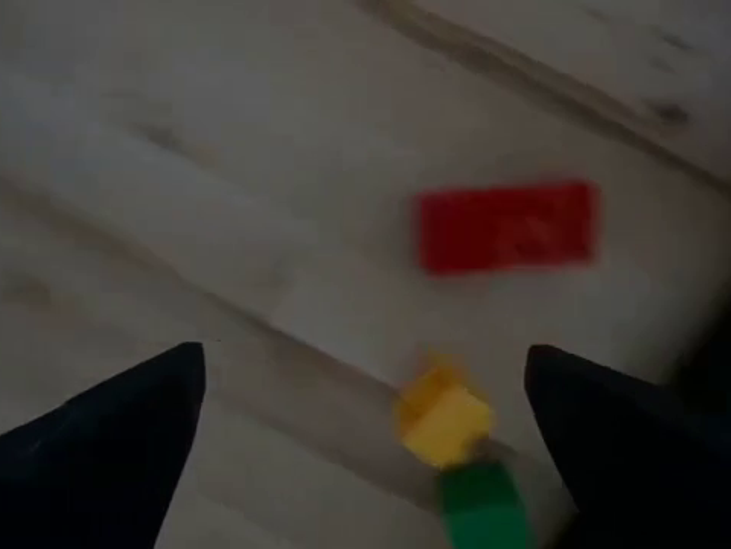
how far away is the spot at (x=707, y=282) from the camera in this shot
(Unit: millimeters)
216 millimetres
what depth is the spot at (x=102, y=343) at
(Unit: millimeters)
218 millimetres
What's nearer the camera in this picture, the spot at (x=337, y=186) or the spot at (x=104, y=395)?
the spot at (x=104, y=395)
